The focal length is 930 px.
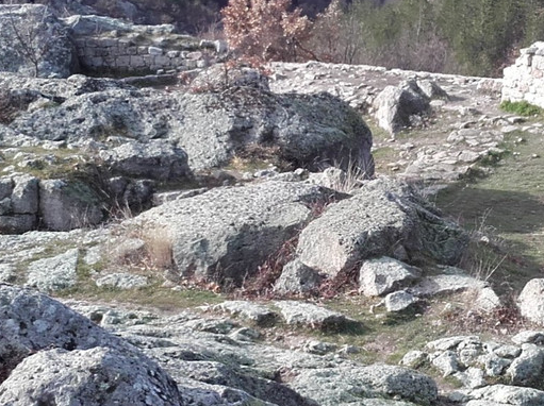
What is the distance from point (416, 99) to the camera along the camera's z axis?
1746 centimetres

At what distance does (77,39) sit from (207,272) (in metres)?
13.2

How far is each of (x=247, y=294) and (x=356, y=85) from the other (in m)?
12.3

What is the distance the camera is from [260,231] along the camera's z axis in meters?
7.83

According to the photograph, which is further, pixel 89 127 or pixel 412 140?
pixel 412 140

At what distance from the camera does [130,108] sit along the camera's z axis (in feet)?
37.6

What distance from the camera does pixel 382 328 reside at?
6.80 m

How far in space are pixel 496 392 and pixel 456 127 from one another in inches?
463

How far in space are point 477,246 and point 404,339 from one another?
93.2 inches

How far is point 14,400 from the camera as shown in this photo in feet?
9.35

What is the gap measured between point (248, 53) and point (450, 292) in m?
12.9

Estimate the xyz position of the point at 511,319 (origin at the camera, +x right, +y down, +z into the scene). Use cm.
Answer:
(179, 87, 689)

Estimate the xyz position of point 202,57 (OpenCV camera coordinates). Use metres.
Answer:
(-1.47, -3.09, 19.89)

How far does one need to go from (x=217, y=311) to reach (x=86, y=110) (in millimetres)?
5153

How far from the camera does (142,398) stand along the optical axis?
285 cm

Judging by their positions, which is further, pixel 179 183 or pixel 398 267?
pixel 179 183

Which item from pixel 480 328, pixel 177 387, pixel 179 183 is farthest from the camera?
pixel 179 183

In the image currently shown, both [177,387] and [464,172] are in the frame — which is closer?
[177,387]

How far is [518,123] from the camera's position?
55.8 ft

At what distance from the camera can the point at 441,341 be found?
645cm

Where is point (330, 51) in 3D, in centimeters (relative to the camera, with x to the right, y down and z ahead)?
(186, -478, 2944)

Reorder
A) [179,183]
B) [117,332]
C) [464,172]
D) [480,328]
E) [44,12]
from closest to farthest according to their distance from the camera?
[117,332] < [480,328] < [179,183] < [464,172] < [44,12]

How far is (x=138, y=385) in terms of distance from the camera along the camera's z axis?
2881mm
